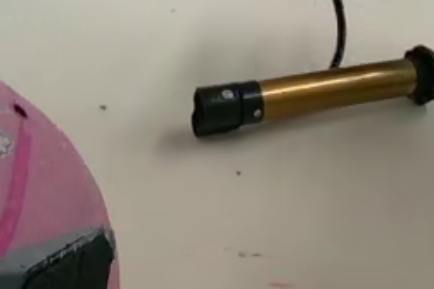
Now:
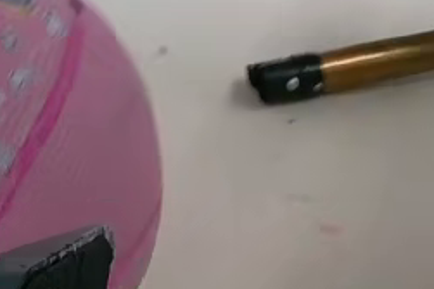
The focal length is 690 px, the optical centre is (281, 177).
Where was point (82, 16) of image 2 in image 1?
[26, 123]
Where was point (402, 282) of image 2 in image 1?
out of view
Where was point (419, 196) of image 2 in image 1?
[368, 240]
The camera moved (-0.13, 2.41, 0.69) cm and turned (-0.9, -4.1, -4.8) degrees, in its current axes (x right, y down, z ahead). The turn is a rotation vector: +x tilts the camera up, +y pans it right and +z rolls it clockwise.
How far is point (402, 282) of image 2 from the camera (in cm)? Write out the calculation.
Same point in image 1: out of view, so can't triangulate
Depth by eye ≈ 31.8 cm
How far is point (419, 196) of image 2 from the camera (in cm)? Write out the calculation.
Same point in image 1: (368, 240)
Lens distortion: small
With the camera's turn undone = (368, 240) rotated by (0.9, 4.1, 4.8) degrees = (413, 239)
Disparity in y = 239 - 196 = 43 px
Pixels from centre = 239 - 177 = 62 px
Depth = (focal length · move down - pixels from centre · move ahead) / disparity = (690 · 2.41 - 62 · 0.69) / 43 = (1662.9 - 42.78) / 43 = 1620.12 / 43 = 37.7 cm
